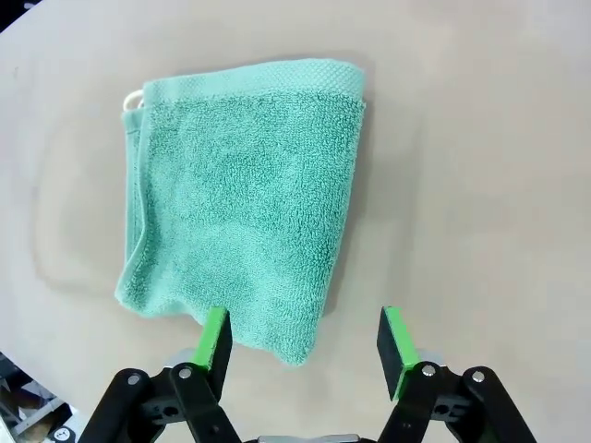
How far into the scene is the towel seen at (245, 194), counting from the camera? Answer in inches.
8.0
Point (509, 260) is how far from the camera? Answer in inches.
7.4
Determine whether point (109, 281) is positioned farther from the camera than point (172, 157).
Yes.
